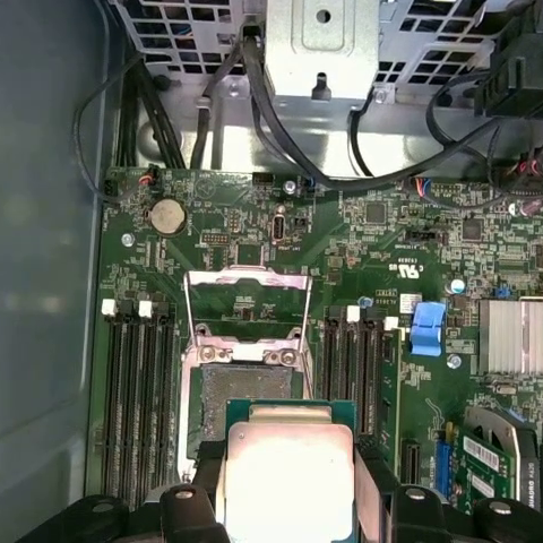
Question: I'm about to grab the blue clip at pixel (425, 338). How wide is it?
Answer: Approximately 1.6 centimeters.

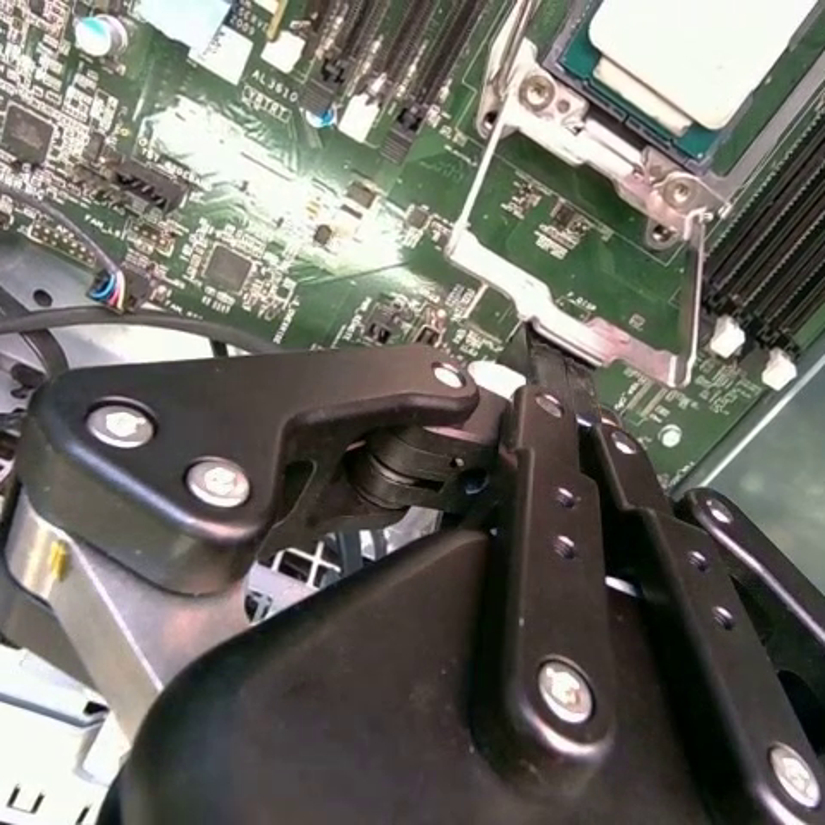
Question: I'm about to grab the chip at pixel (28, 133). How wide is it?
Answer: Approximately 1.2 centimeters.

